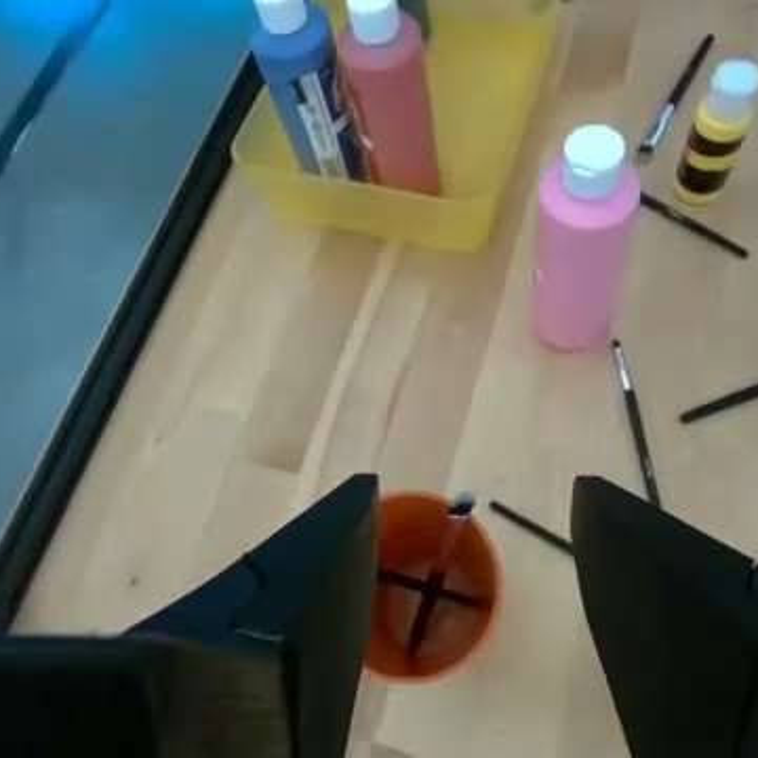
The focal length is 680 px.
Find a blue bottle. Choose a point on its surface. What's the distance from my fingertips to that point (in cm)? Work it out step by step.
Where the fingertips would meet: at (473, 505), depth ≈ 11.0 cm
Blue bottle: at (293, 34), depth ≈ 39.5 cm
Forward = object depth − fingertip depth = 39.5 − 11.0 = 28.5 cm
Right of the fingertips ≈ -7.8 cm
Down from the fingertips ≈ -22.4 cm
Distance = √(forward² + right² + down²) = √(28.5² + (-7.8)² + (-22.4)²) = 37.1 cm
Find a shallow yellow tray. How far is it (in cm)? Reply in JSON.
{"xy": [485, 45], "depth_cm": 56.7}
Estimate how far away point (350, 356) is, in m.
0.47
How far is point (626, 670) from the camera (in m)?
0.09
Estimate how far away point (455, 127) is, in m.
0.54
